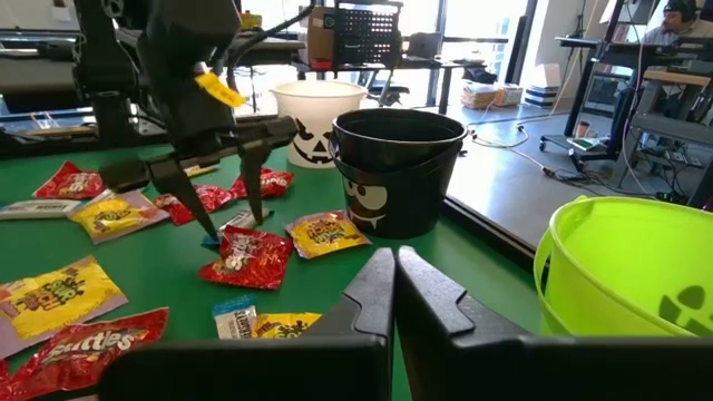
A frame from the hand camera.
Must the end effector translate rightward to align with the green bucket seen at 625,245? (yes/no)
Yes
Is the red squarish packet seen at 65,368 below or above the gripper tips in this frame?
In the frame, the red squarish packet seen at 65,368 is below the gripper tips.
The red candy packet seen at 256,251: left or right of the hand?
Confirmed: left.
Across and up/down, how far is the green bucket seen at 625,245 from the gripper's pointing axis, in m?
In the gripper frame, pointing the fingers straight at the green bucket seen at 625,245 calls for a shift of 0.176 meters to the right and 0.063 meters down.
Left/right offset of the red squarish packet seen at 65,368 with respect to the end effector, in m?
Roughly 0.197 meters to the left for the red squarish packet seen at 65,368.
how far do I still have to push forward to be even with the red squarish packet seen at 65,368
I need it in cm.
Approx. 7.7 centimeters.
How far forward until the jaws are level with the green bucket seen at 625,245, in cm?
Roughly 13.4 centimeters ahead of the tips.
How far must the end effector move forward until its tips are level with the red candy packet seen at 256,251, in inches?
Something like 8.7 inches.
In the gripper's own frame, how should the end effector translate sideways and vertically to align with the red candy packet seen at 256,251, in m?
In the tool frame, pointing the fingers straight at the red candy packet seen at 256,251 calls for a shift of 0.115 meters to the left and 0.114 meters down.
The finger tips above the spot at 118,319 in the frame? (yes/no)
Yes.
